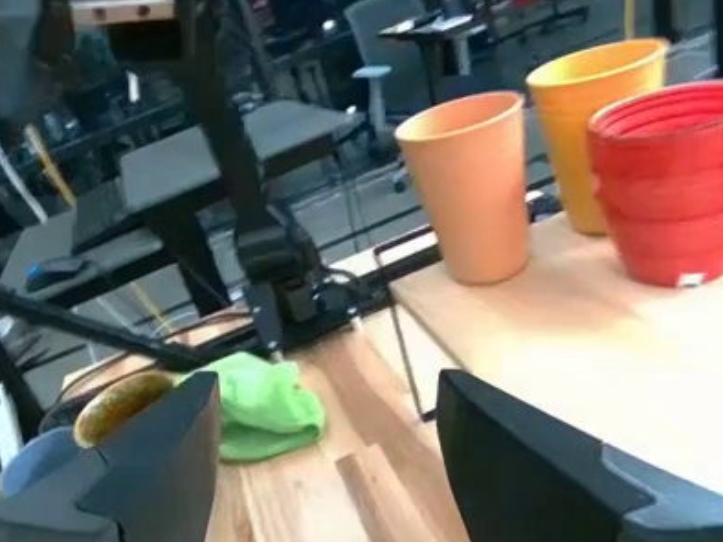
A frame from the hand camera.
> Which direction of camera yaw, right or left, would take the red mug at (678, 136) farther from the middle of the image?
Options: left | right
left
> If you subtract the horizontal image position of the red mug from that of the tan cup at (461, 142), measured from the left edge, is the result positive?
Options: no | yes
no
